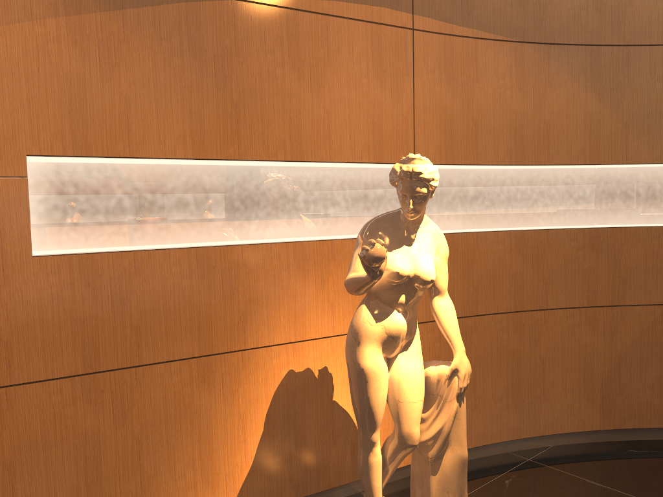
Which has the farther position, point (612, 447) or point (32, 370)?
point (612, 447)

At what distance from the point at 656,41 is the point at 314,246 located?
102 inches

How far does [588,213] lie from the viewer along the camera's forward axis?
369 centimetres

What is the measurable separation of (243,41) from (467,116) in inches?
55.8

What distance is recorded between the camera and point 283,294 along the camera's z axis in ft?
9.48

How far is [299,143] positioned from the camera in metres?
2.89

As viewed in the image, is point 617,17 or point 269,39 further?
point 617,17

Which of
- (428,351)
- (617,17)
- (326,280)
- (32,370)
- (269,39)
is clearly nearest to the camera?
(32,370)

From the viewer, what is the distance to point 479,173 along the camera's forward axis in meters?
3.47

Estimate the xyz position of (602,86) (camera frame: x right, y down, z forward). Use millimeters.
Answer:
(1715, -1027, 3635)

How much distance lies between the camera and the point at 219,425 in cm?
276

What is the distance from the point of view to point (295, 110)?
287cm

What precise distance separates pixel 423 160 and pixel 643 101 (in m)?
2.16

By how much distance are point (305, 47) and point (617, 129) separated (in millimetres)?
2121

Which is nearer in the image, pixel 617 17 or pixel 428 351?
pixel 428 351

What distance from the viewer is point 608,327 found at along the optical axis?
3759mm

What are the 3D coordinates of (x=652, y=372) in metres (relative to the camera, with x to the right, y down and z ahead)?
(2.12, 0.82, 3.80)

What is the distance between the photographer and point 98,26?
7.84 ft

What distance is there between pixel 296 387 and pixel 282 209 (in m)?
0.92

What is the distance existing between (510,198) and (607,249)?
77 cm

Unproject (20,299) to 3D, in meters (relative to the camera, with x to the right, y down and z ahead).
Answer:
(-1.25, 0.21, 2.30)

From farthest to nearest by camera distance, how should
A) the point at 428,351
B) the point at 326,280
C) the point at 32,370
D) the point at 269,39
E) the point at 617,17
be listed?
the point at 617,17 → the point at 428,351 → the point at 326,280 → the point at 269,39 → the point at 32,370

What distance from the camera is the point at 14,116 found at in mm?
2258
